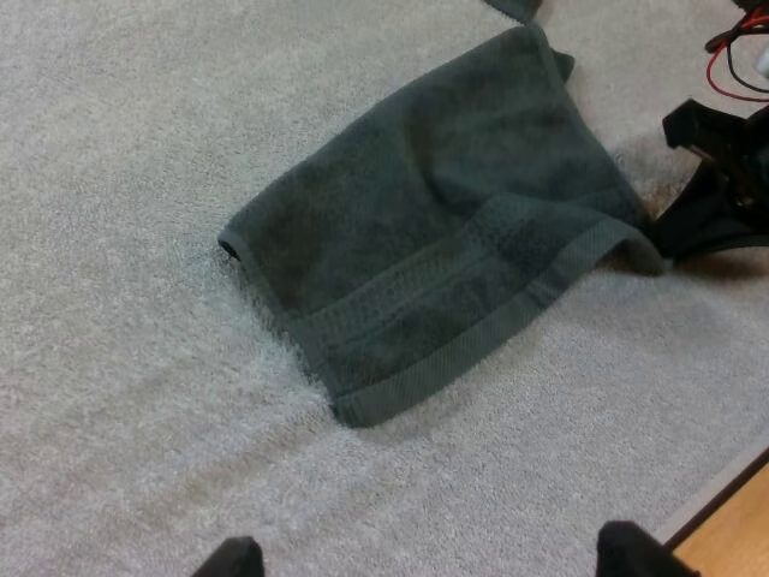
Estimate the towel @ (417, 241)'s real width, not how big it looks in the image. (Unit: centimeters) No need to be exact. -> Probably around 16cm.
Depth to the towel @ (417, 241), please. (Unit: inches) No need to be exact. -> It's roughly 16in from the lens.
